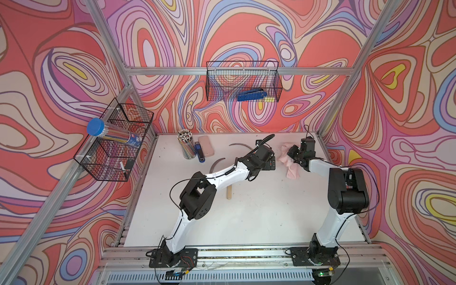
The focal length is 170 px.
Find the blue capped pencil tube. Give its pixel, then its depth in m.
(97, 126), 0.631 m
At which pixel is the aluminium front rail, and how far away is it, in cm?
(372, 258), 75.2 cm
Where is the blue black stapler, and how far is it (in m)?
(201, 158), 1.069 m
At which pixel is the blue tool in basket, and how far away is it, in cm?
(258, 94), 87.3 cm
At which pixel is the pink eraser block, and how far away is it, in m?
(208, 151), 1.098 m
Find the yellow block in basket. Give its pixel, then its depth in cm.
(270, 99), 85.8 cm
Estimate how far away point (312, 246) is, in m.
0.668
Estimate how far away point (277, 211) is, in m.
0.885
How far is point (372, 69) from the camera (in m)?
0.818
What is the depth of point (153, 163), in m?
1.097
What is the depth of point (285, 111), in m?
1.142
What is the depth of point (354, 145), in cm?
92.1
